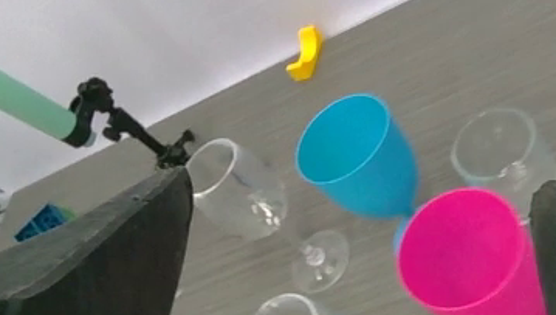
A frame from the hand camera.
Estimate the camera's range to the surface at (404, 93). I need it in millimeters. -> 758 mm
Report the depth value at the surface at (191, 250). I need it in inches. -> 32.7 in
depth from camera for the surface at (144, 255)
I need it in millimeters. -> 128 mm
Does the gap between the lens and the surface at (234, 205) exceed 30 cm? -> Yes
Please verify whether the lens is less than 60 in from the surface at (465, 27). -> Yes
